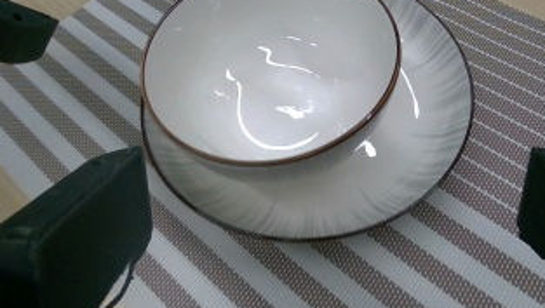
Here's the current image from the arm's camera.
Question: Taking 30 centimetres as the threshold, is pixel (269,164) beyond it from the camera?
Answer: no

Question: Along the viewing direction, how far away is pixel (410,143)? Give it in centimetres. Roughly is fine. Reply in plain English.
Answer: Around 20 centimetres.

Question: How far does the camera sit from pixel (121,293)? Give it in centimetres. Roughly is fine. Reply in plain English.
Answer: Approximately 20 centimetres.

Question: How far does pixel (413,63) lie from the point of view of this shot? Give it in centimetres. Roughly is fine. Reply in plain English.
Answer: Pixel (413,63) sits about 23 centimetres away.

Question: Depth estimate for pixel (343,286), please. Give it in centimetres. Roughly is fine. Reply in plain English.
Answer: 19 centimetres, roughly.

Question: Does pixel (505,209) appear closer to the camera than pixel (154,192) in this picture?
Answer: yes

